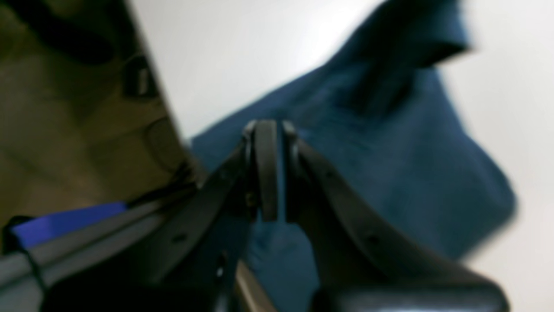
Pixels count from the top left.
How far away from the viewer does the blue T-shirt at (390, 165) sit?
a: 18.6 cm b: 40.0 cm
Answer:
a: 18.6 cm
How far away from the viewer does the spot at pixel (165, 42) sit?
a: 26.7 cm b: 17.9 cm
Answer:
b: 17.9 cm
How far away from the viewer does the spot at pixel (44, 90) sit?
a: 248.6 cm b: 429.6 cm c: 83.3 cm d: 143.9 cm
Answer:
c: 83.3 cm
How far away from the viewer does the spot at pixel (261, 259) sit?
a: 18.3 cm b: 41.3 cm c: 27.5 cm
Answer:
a: 18.3 cm
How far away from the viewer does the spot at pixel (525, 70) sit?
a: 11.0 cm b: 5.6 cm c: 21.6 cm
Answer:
c: 21.6 cm
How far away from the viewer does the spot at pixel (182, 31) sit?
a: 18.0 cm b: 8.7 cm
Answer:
a: 18.0 cm
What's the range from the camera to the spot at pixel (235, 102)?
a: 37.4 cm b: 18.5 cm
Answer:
b: 18.5 cm
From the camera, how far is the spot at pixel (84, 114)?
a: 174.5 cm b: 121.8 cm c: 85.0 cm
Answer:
c: 85.0 cm
